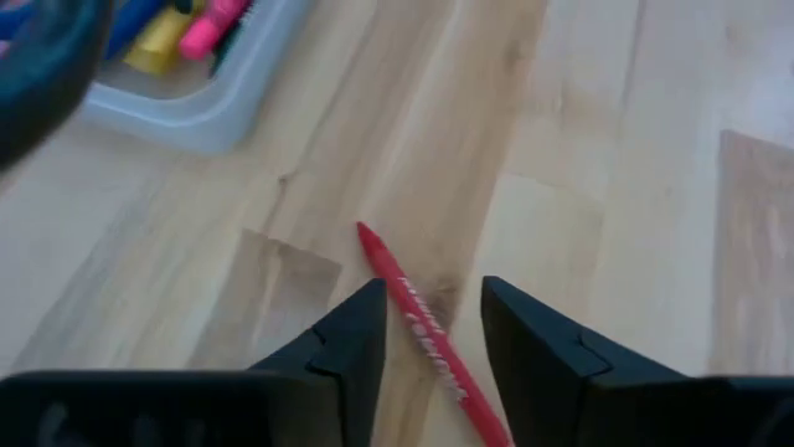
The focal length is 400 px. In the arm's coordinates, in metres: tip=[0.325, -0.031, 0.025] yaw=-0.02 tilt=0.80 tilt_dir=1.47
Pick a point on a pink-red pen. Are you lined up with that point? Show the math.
Pink-red pen: at (419, 314)
Spot straight below the gripper: (422, 323)
Error right in the picture: about -0.001 m
Error up in the picture: about 0.003 m
Picture right, in the arm's axes = (cos(yaw), sin(yaw)) = (cos(-0.02), sin(-0.02)) = (1.000, -0.020)
Picture up, in the arm's axes = (-sin(yaw), cos(yaw)) = (0.020, 1.000)
Move = error right * picture right + error up * picture up = -0.001 * (1.000, -0.020) + 0.003 * (0.020, 1.000) = (-0.001, 0.003) m
Target = tip + move = (0.325, -0.031) + (-0.001, 0.003) = (0.324, -0.028) m
Length of the move = sqrt((-0.001)^2 + 0.003^2) = 0.003 m
Lined up (within 0.02 m)? 0.003 < 0.02, so yes
